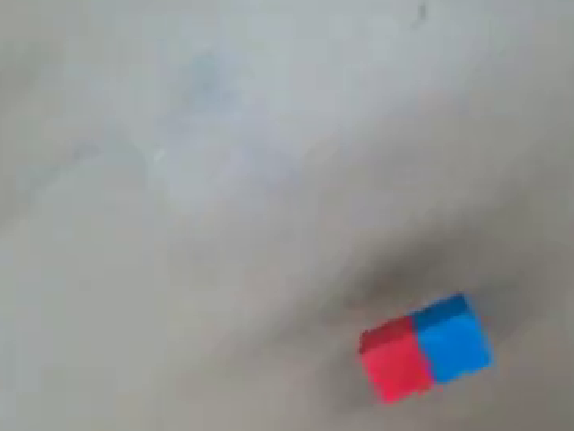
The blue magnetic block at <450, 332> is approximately 3.5 cm in width.
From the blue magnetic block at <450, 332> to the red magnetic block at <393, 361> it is 3.7 cm.
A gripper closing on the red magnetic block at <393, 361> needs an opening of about 3.5 cm.
